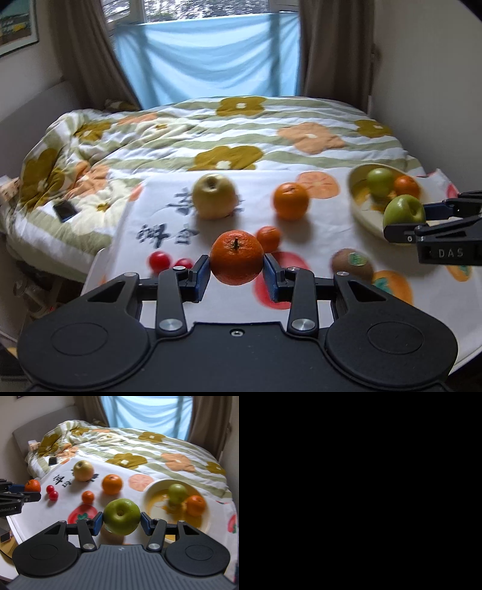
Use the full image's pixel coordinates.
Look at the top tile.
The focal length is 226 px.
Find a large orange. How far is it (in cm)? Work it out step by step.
Pixel: (290, 200)
Endpoints: (291, 182), (291, 221)
Apparent size = 221 - 182 = 39 px
Physical size ≈ 5.8 cm
Depth = focal length · physical size / apparent size = 226 · 5.8 / 39 = 33.6 cm
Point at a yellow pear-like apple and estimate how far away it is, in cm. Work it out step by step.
Pixel: (215, 196)
Endpoints: (207, 174), (220, 218)
Apparent size = √((220 - 207)² + (218 - 174)²) = 46 px
Physical size ≈ 6.8 cm
Depth = focal length · physical size / apparent size = 226 · 6.8 / 46 = 33.4 cm
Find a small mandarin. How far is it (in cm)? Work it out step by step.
Pixel: (269, 239)
Endpoints: (263, 226), (276, 250)
Apparent size = √((276 - 263)² + (250 - 226)²) = 27 px
Physical size ≈ 3.6 cm
Depth = focal length · physical size / apparent size = 226 · 3.6 / 27 = 30.1 cm
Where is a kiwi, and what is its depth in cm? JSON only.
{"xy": [352, 264], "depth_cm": 23.8}
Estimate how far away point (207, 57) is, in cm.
128.6
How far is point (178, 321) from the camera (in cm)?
6.3
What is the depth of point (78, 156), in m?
0.821
